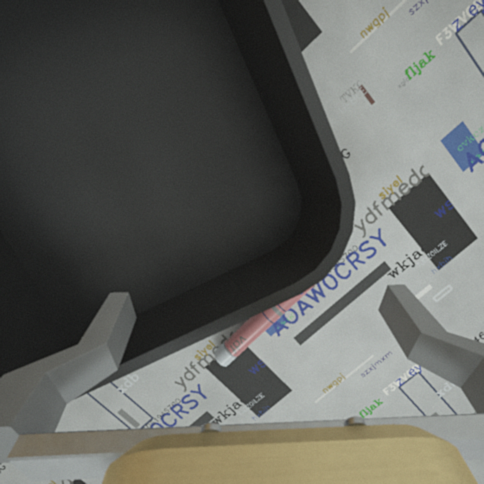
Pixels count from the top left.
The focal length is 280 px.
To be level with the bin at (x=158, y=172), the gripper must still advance 3 inches.
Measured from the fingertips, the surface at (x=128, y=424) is 6 inches away.
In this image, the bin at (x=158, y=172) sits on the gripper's left.
